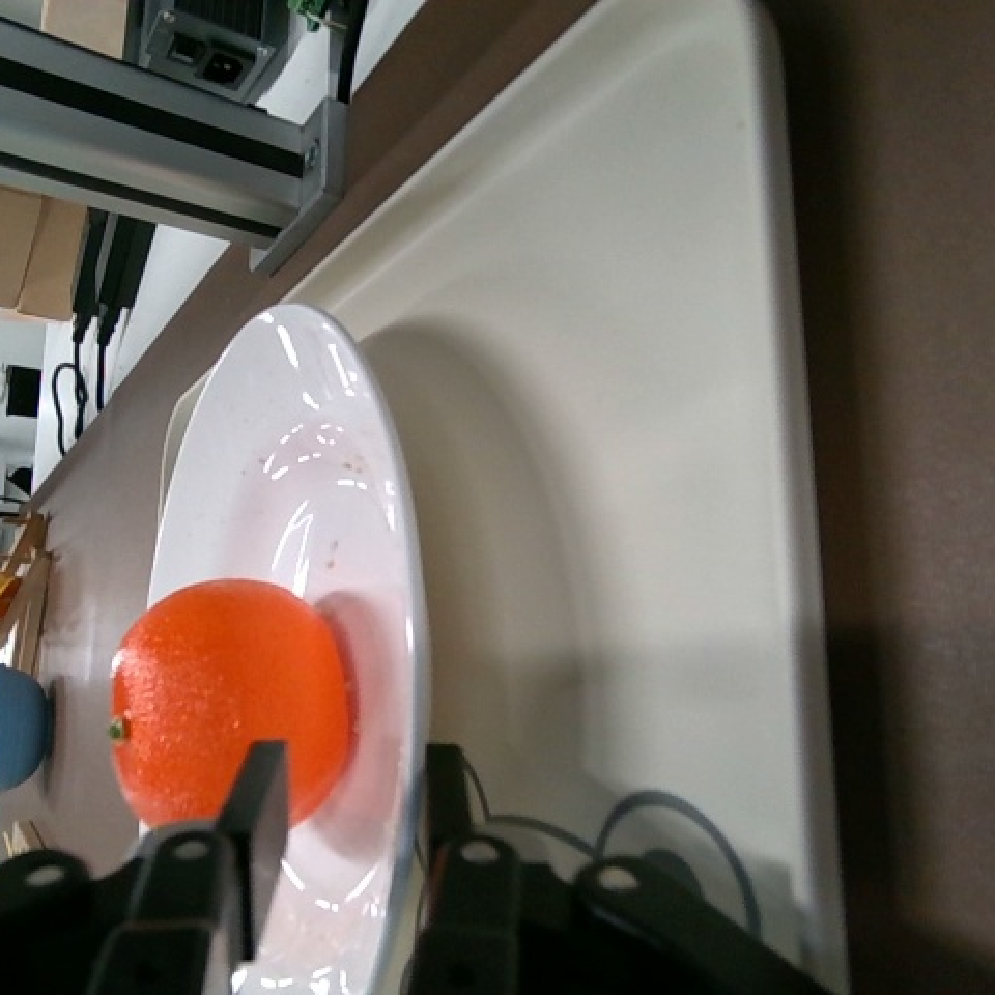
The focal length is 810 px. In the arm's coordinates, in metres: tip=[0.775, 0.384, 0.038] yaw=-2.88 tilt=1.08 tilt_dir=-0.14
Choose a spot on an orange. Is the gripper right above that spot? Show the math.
Orange: at (226, 664)
Going straight down, the gripper lands at: (503, 780)
Error right in the picture ≈ -0.053 m
Error up in the picture ≈ 0.028 m
Picture right, in the arm's axes = (cos(yaw), sin(yaw)) = (cos(-2.88), sin(-2.88)) = (-0.966, -0.259)
Picture up, in the arm's axes = (-sin(yaw), cos(yaw)) = (0.259, -0.966)
Move = error right × picture right + error up × picture up = -0.053 × (-0.966, -0.259) + 0.028 × (0.259, -0.966) = (0.058, -0.013) m
Target = tip + move = (0.775, 0.384) + (0.058, -0.013) = (0.833, 0.371) m
Length of the move = √(0.058² + (-0.013)²) = 0.059 m
Lined up (within 0.02 m)? 0.059 ≥ 0.02, so no
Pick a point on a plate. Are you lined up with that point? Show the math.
Plate: at (287, 496)
Going straight down, the gripper lands at: (503, 780)
Error right in the picture ≈ -0.104 m
Error up in the picture ≈ 0.087 m
Picture right, in the arm's axes = (cos(yaw), sin(yaw)) = (cos(-2.88), sin(-2.88)) = (-0.966, -0.259)
Picture up, in the arm's axes = (-sin(yaw), cos(yaw)) = (0.259, -0.966)
Move = error right × picture right + error up × picture up = -0.104 × (-0.966, -0.259) + 0.087 × (0.259, -0.966) = (0.123, -0.057) m
Target = tip + move = (0.775, 0.384) + (0.123, -0.057) = (0.898, 0.327) m
Length of the move = √(0.123² + (-0.057)²) = 0.136 m
Lined up (within 0.02 m)? 0.136 ≥ 0.02, so no
